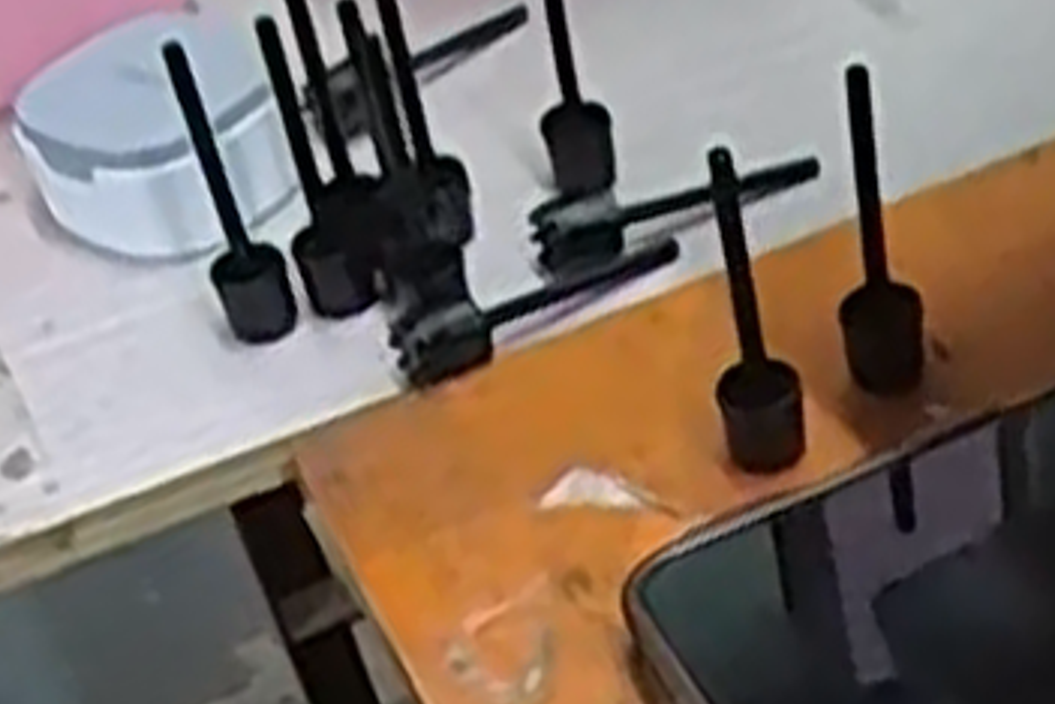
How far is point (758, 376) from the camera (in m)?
0.357
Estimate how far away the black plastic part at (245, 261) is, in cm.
41.1
